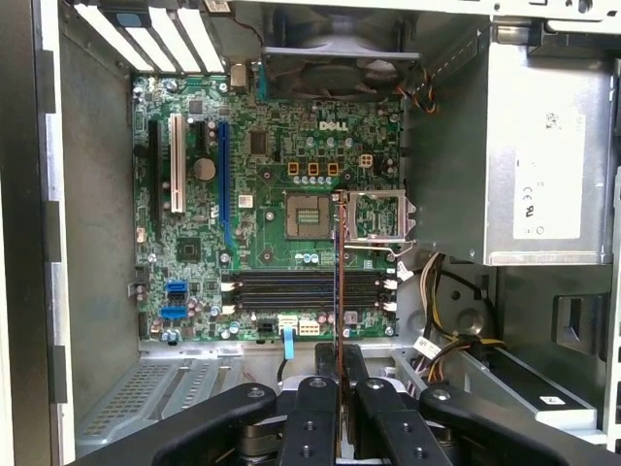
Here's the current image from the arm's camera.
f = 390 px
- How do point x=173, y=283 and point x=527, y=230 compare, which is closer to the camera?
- Pretty sure it's point x=527, y=230.
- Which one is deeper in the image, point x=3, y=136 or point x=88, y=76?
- Point x=88, y=76, by depth.
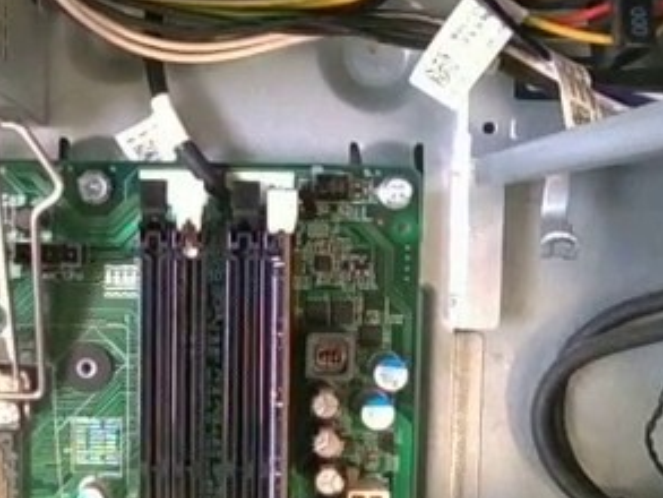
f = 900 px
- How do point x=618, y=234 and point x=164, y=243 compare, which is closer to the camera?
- Pretty sure it's point x=164, y=243.
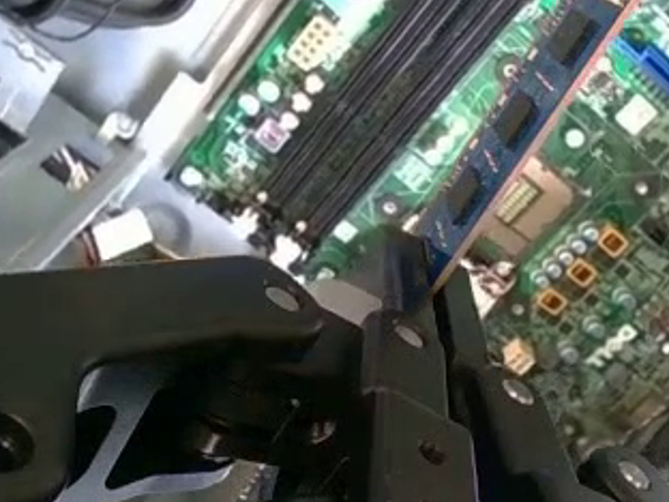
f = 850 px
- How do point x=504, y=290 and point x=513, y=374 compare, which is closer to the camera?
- Pretty sure it's point x=513, y=374.
